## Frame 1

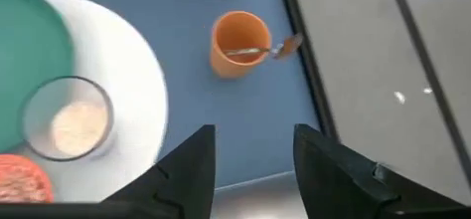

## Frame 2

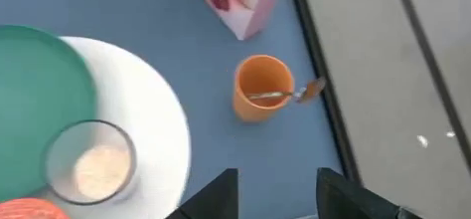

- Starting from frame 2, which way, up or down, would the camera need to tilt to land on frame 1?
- Down.
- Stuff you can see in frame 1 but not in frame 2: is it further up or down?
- Down.
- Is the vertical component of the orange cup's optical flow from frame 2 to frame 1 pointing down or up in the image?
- Up.
